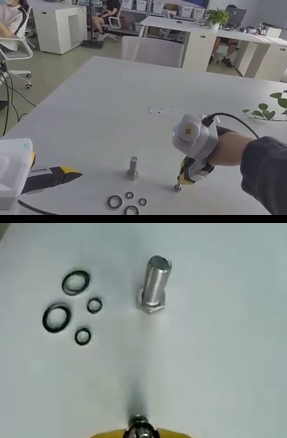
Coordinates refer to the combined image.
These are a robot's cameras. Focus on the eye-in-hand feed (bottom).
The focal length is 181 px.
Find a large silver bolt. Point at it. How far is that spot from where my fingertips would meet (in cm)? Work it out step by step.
Where the fingertips would meet: at (140, 434), depth ≈ 12.5 cm
Large silver bolt: at (155, 284), depth ≈ 14.5 cm
Ahead = object depth − fingertip depth = 14.5 − 12.5 = 2.0 cm
Right of the fingertips ≈ 1.3 cm
Down from the fingertips ≈ -11.8 cm
Distance = √(ahead² + right² + down²) = √(2.0² + 1.3² + (-11.8)²) = 12.0 cm
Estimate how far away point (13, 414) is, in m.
0.155
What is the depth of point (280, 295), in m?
0.213
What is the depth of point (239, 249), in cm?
22.8
